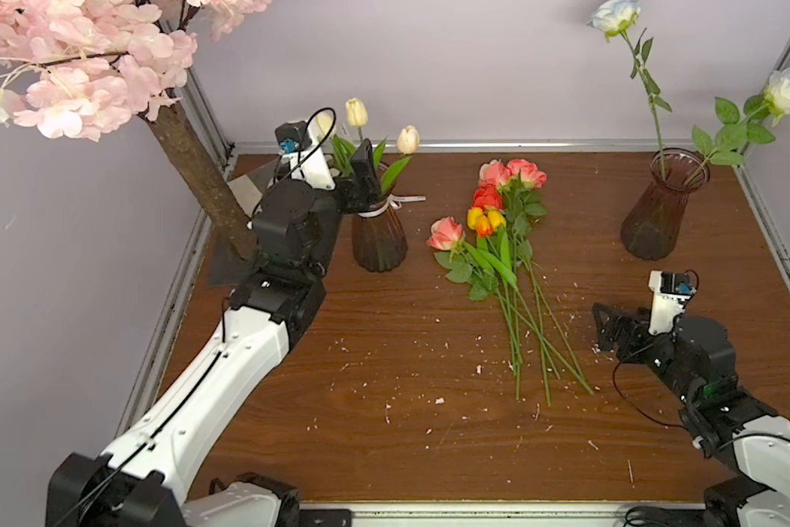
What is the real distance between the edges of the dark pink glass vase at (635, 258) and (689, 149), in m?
0.23
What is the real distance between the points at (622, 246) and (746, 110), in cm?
33.0
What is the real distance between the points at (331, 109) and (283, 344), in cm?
24.6
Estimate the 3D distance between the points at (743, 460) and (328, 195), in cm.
55.8
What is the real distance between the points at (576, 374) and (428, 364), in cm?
24.4
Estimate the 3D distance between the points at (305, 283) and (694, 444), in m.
0.49
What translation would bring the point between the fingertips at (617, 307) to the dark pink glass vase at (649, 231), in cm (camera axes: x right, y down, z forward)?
10.1, -11.3, 13.5
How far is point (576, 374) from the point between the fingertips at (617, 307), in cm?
12.8
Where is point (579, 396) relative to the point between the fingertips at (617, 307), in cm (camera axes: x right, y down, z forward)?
-6.1, 14.4, 0.2
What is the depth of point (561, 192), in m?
1.15
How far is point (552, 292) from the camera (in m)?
1.00
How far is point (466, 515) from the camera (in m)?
0.78
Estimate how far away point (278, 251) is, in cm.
57.2
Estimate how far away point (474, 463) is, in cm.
81.7
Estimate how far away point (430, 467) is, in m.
0.82
